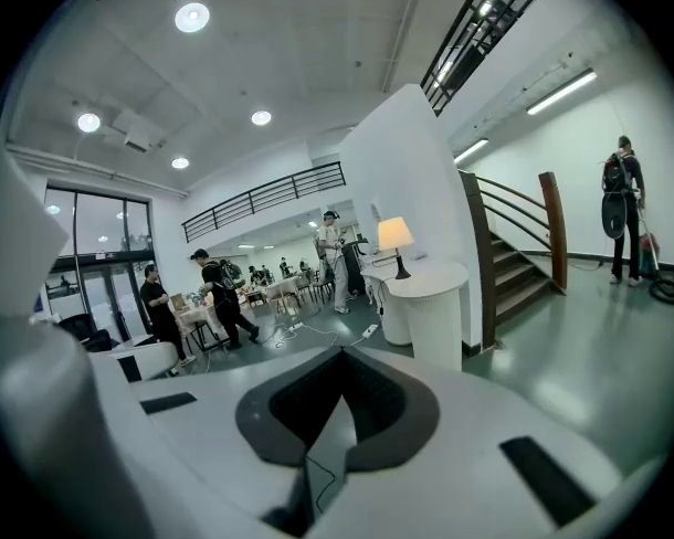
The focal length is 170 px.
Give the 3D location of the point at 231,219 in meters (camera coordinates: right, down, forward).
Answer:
(-3.510, -1.648, 4.900)

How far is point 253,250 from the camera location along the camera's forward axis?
5605 millimetres

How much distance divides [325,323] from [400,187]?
2131 mm

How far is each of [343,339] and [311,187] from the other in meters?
4.42

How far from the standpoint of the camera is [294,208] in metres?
4.79

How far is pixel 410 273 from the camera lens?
3.407 ft

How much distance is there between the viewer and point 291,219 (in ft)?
16.29

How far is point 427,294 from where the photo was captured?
25.16 inches

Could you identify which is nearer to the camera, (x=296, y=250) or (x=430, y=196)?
(x=430, y=196)

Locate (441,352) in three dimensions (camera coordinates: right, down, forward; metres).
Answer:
(0.556, 0.453, 0.755)

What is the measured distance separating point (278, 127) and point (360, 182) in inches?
143.46

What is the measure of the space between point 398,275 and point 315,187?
15.105 ft

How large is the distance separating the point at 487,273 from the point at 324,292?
3.44 m

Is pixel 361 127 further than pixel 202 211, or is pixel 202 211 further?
pixel 202 211

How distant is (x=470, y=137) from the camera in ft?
6.41

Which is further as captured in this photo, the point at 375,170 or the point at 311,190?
the point at 311,190

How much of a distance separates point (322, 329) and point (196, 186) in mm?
6870

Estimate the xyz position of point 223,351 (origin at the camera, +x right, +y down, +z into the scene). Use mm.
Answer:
(-1860, 1356, 2303)

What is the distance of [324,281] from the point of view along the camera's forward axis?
3.39 meters

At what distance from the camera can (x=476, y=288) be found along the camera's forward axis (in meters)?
0.92

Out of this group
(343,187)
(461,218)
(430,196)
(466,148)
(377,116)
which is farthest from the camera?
(343,187)

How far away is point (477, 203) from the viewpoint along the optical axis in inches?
33.13

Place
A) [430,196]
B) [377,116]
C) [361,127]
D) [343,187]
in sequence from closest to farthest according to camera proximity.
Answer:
1. [430,196]
2. [377,116]
3. [361,127]
4. [343,187]
